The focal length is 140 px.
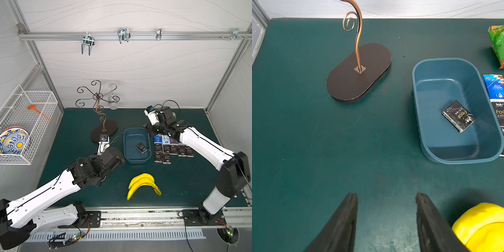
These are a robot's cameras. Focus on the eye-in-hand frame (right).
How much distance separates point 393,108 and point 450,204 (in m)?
0.237

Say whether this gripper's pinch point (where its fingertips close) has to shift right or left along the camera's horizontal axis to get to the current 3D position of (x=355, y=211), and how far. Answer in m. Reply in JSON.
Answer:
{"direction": "left", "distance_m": 0.021}

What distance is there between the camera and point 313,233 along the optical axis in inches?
11.23

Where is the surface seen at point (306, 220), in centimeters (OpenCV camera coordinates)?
(-13.9, 17.5, 29.4)

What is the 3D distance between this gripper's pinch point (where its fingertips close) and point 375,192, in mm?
222

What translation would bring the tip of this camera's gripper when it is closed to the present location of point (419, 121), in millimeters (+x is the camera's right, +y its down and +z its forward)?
(80, -57, 187)

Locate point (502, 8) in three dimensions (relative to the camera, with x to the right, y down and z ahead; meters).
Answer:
(0.432, -0.380, 0.449)

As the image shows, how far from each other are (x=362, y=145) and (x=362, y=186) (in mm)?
84

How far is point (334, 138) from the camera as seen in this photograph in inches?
13.80

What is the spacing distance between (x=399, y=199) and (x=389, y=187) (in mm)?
28

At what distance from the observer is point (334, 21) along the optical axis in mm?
507

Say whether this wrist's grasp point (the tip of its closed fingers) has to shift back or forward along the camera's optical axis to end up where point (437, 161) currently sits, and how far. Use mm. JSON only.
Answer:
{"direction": "forward", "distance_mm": 165}

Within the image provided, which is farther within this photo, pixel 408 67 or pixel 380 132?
pixel 408 67

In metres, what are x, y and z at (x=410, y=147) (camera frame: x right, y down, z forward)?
(0.078, 0.047, 0.329)

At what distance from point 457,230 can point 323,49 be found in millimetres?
549

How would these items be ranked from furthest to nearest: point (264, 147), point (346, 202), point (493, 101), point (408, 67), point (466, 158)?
point (408, 67), point (264, 147), point (493, 101), point (466, 158), point (346, 202)

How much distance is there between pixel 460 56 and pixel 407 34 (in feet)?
0.610

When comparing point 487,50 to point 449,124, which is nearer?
point 449,124

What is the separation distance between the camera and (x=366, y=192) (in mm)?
303

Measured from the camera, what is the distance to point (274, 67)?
44.6 centimetres

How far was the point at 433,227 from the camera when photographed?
0.210 ft

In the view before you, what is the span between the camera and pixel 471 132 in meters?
0.327

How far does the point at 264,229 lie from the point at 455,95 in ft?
1.675

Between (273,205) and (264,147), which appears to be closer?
(273,205)

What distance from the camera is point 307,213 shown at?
298mm

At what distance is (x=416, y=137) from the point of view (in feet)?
1.104

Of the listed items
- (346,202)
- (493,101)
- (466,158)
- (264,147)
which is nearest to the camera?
(346,202)
